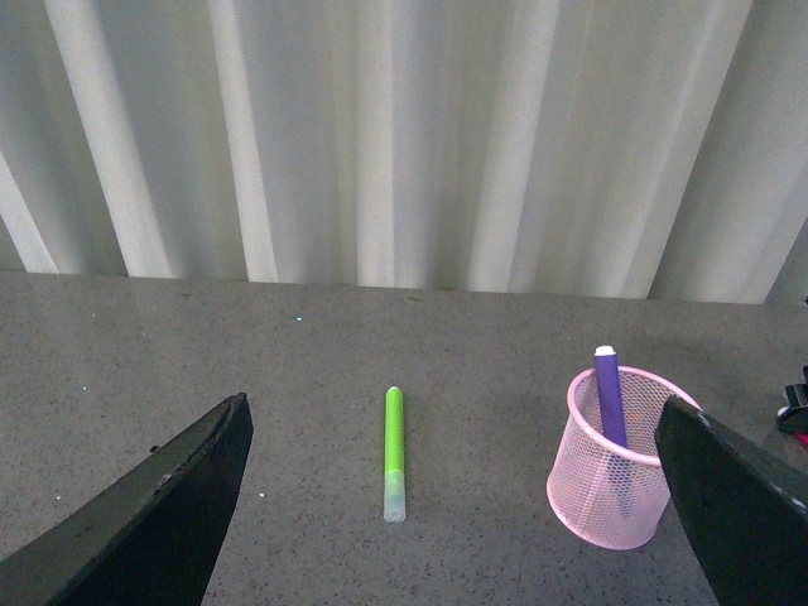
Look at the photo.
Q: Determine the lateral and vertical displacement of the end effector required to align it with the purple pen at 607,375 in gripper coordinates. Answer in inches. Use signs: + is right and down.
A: +5.3, +5.7
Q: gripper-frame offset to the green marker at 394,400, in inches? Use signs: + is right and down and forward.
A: -0.7, +9.1, +11.0
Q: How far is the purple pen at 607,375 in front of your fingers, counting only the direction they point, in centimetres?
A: 20.4
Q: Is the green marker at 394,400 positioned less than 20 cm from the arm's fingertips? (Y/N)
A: N
